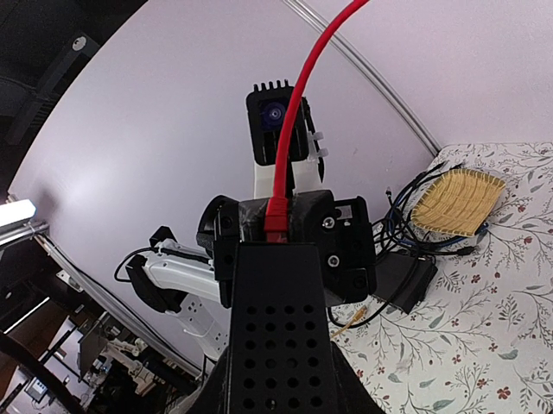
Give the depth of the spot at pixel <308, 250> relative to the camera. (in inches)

~3.8 in.

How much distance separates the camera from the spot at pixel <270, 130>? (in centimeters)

~18.2 cm.

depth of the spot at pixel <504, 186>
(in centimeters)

~41.9 cm.

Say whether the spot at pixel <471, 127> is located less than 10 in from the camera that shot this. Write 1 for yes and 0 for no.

0

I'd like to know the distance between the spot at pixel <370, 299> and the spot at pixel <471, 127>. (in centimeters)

~48.6 cm.

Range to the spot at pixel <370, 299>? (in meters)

~0.568 m.

